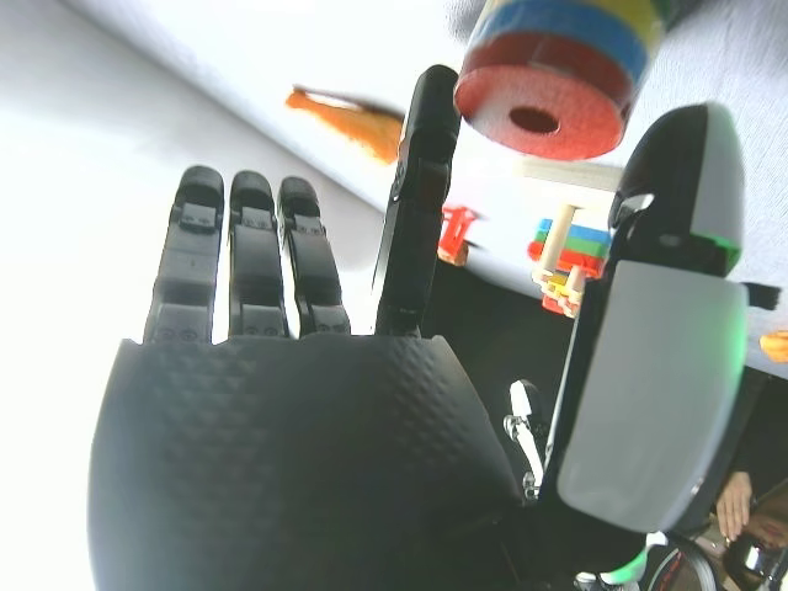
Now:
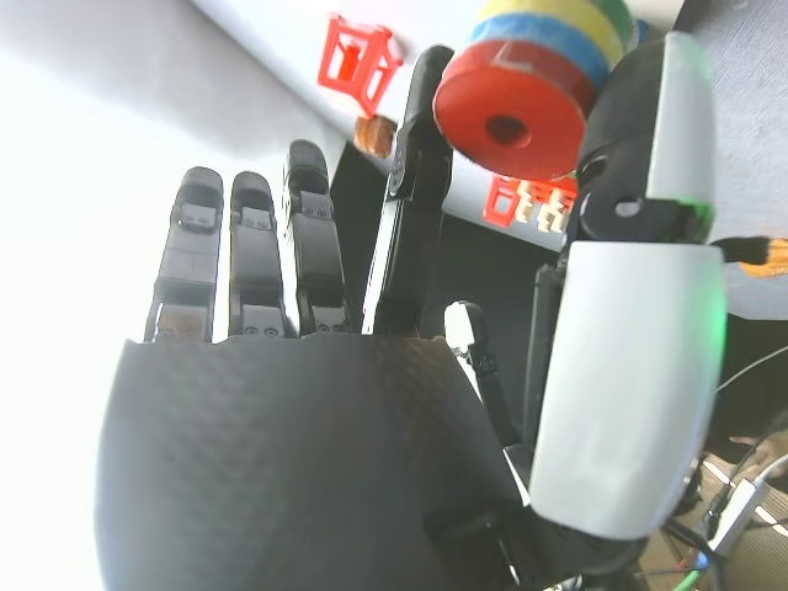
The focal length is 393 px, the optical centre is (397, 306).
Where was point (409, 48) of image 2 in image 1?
[479, 213]
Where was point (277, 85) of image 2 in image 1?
[381, 216]
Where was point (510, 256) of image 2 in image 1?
[570, 332]
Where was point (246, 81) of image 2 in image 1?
[361, 218]
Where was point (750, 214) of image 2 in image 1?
[756, 316]
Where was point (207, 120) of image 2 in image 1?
[334, 247]
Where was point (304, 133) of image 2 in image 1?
hidden
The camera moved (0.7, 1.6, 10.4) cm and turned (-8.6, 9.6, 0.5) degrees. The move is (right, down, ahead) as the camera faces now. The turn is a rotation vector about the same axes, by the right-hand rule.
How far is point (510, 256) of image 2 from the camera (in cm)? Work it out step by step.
Match in image 1: (570, 332)
Lens distortion: small
Without the rotation = (570, 332) rotated by (8.6, -9.6, -0.5) degrees = (496, 272)
Disparity in y = 272 − 256 = 16 px
Pixels from centre = 272 − 306 = -34 px
Depth = (focal length × move down − pixels from centre × move ahead) / disparity = (393 × 1.6 − (-34) × 10.4) / 16 = (628.8 − (-353.6)) / 16 = 982.4 / 16 = 61.4 cm
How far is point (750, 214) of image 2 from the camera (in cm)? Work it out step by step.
Match in image 1: (756, 316)
Lens distortion: too large to triangulate
Estimated depth ≈ 24.7 cm
